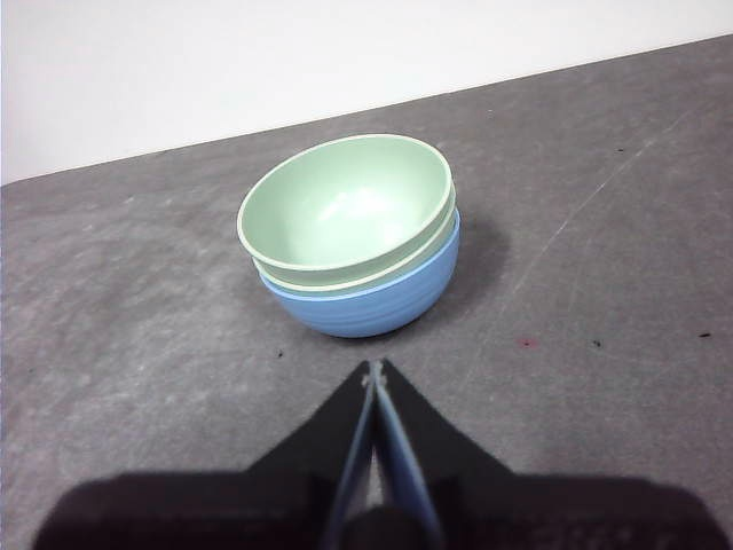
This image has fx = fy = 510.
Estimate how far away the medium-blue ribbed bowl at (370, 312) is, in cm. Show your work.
Actual size ≈ 10.7 cm
Opposite edges: (291, 314), (456, 260)
Apparent size = √((456 - 291)² + (314 - 260)²) = 174 px
Depth = focal length × actual size / apparent size = 510 × 10.7 / 174 = 31.4 cm
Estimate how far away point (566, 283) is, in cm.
33.2
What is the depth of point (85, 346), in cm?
41.5
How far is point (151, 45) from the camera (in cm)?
73.0
